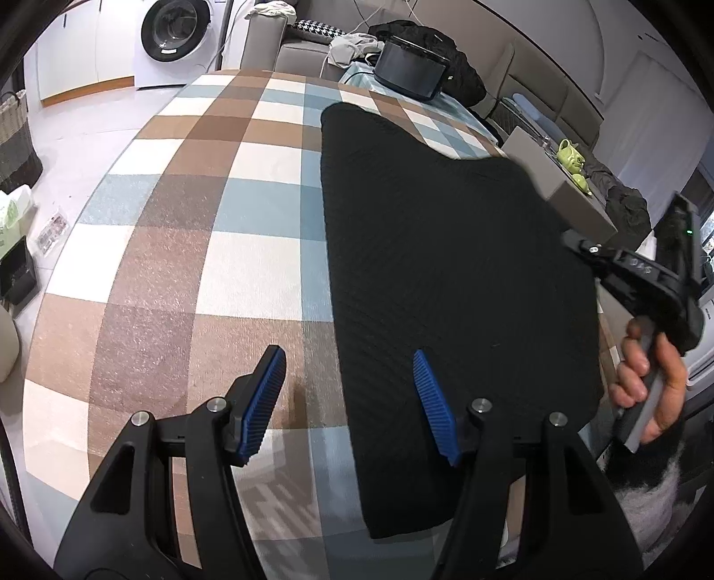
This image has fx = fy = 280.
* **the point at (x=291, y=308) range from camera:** 173 millimetres
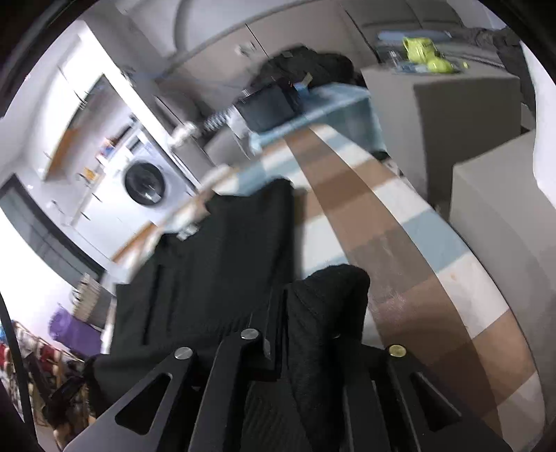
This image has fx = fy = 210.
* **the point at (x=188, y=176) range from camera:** 1754 millimetres
